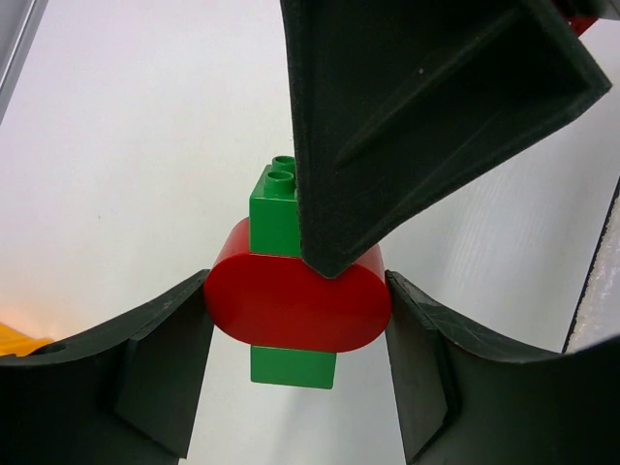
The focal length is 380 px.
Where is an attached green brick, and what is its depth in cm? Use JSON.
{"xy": [289, 367], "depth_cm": 13.8}
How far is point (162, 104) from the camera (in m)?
0.443
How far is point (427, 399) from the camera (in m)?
0.088
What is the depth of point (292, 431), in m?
0.385
